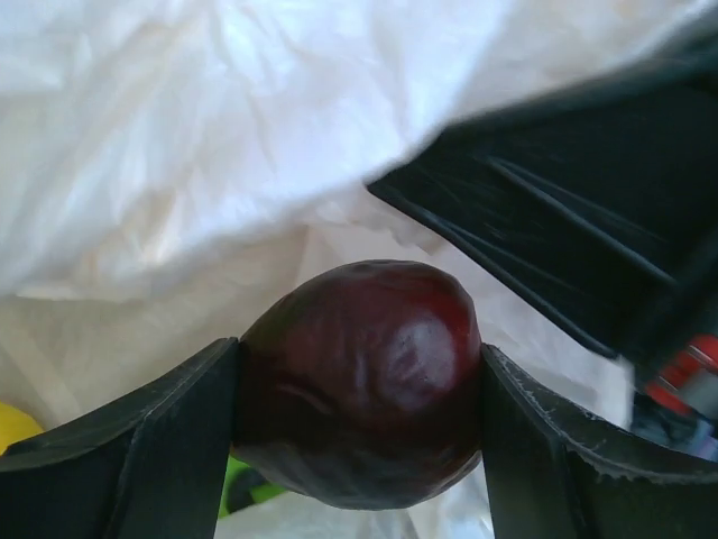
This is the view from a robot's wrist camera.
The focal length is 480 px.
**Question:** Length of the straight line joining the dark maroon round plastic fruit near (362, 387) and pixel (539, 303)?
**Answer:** 4.6cm.

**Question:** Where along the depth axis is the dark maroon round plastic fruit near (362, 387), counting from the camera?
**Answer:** 11.4cm.

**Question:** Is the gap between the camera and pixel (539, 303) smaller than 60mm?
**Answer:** No.

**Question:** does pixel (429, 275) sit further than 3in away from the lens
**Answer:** Yes.

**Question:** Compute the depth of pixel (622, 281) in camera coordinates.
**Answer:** 10.2cm.

